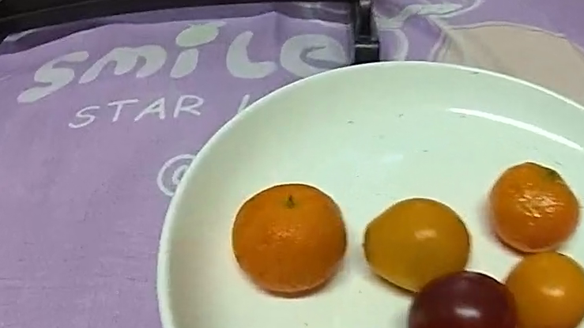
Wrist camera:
**An arrow in the image starts at the smooth yellow-orange fruit at [416, 243] and ends at the small smooth orange fruit at [548, 292]. Ignoring vertical movement, which way does it point, left or right?**
right

**Scrolling through this picture from its upper end, which of the bumpy tangerine at [288, 238] or the small smooth orange fruit at [548, 292] do you come across first?**
the bumpy tangerine

**Say someone nudges the glossy dark red plum straight away from the middle of the picture. Would it slide right or left?**
right

**If a level laser beam moves downward across the image from its top, which of the smooth yellow-orange fruit at [416, 243] or the glossy dark red plum does it cross first?**
the smooth yellow-orange fruit

**If the column index for the small smooth orange fruit at [548, 292] were accidentally copied from the bumpy tangerine at [288, 238], would it be too small or too large, with columns numbered left to right?**
too small

**Would a hand coming straight in from the right edge of the frame pass the bumpy tangerine at [288, 238]'s horizontal position before reaching the glossy dark red plum's?**
no

